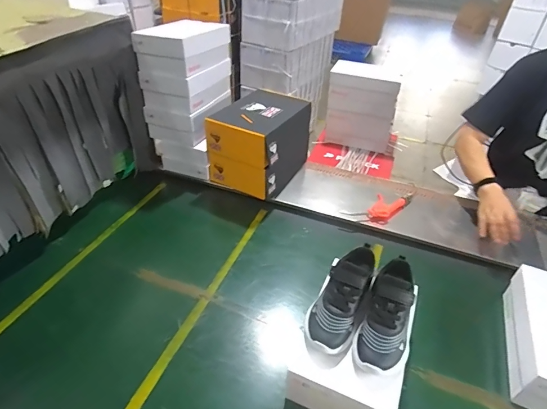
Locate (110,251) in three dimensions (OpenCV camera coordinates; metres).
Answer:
(-0.455, 0.132, 1.013)

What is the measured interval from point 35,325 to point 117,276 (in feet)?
0.735

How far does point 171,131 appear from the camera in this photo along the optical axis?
3.850 feet

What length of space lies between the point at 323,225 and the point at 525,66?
748 millimetres

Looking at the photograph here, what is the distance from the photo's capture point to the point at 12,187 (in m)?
0.784

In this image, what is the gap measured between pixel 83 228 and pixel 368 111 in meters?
1.255

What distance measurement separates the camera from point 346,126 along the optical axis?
171.3 centimetres

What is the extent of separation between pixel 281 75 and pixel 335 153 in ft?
2.930

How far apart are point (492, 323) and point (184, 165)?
0.999 meters

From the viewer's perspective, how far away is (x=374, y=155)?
1685 millimetres

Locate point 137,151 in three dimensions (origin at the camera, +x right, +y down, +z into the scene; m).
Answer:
(-0.446, -0.175, 1.195)

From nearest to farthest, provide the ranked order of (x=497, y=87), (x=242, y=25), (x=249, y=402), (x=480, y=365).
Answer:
(x=249, y=402), (x=480, y=365), (x=497, y=87), (x=242, y=25)

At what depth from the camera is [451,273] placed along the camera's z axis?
3.177 ft

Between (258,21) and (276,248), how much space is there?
5.776 ft

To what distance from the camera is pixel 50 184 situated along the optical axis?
0.897 m

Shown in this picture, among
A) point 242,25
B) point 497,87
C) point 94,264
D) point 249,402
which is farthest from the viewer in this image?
point 242,25

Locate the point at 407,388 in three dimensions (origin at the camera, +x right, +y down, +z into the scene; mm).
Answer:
(265, 363, 718)

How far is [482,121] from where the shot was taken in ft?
3.898

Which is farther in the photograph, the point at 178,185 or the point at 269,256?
the point at 178,185

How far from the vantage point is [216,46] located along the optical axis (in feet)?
3.753

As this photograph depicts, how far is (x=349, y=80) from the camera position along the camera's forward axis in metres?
1.591

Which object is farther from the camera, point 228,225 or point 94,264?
point 228,225

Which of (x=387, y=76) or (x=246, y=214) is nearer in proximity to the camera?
(x=246, y=214)
